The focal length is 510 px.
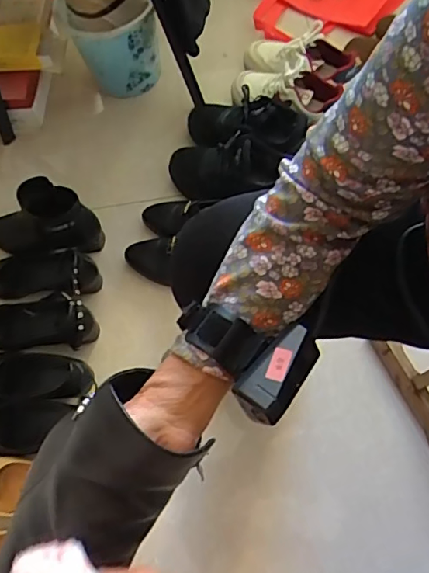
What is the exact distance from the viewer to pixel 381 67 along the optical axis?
0.947 ft

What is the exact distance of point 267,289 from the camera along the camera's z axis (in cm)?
37.1

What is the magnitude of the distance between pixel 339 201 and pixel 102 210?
712mm

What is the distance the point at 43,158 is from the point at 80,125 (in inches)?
4.29

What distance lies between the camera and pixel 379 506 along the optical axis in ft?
2.646

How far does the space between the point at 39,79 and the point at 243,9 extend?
0.544 m

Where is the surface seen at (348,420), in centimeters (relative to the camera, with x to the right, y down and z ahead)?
(21.7, 21.6, 84.8)

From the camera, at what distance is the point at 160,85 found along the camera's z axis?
1.106 m

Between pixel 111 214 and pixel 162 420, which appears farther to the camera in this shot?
pixel 111 214

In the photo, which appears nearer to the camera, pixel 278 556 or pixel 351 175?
pixel 351 175

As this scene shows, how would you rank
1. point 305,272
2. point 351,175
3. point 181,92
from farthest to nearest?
point 181,92, point 305,272, point 351,175

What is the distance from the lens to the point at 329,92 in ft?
3.316

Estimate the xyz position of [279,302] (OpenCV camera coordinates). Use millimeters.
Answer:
(47, 11, 375)

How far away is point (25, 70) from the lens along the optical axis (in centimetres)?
105.3

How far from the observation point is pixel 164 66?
3.539 feet

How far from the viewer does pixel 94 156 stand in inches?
44.27

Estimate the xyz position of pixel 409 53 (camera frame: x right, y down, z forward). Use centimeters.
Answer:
(10.4, -12.4, 26.8)

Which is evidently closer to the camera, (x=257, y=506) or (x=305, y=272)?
(x=305, y=272)

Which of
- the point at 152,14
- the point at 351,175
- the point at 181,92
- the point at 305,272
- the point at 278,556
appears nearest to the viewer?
the point at 351,175

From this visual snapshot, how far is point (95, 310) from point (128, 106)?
482mm

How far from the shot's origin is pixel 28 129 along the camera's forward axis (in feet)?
3.544

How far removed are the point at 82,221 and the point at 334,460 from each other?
58.2 cm

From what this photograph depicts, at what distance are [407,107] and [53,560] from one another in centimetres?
32.3
